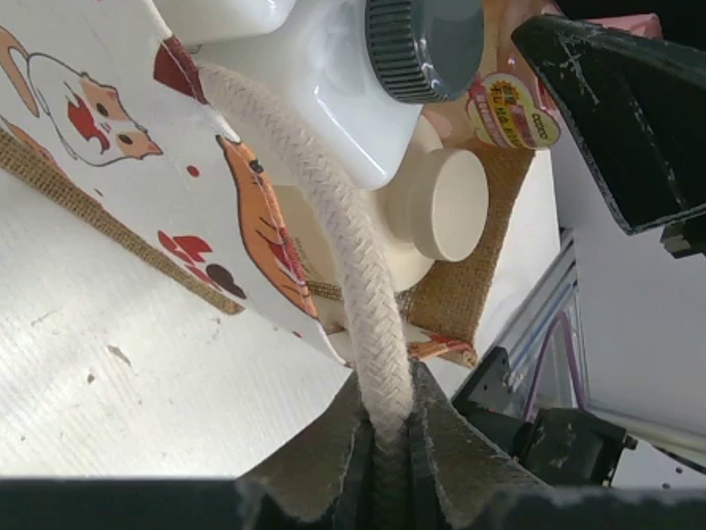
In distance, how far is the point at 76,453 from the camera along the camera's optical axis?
0.284 meters

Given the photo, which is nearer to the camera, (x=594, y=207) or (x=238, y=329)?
(x=238, y=329)

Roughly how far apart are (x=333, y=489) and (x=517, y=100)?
177 millimetres

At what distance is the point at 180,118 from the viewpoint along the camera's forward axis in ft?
0.461

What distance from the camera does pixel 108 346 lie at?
0.953 ft

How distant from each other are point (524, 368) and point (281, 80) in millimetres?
583

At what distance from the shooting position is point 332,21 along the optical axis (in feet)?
0.482

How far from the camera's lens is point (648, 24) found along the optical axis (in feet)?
0.654

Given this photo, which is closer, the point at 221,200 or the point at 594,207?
the point at 221,200

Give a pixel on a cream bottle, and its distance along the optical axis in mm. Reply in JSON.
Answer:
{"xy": [435, 202], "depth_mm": 207}

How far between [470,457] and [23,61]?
15.4cm

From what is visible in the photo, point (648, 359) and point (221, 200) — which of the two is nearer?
point (221, 200)

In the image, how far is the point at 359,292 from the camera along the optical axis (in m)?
0.107

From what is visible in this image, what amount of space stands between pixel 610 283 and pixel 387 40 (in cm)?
67.2

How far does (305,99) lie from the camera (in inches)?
5.73

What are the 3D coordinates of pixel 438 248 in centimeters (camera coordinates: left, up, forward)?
(-3.0, 0.6, 21.3)

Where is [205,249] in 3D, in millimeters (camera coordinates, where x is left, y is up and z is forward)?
(46, 5, 201)

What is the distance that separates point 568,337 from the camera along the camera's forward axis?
30.13 inches
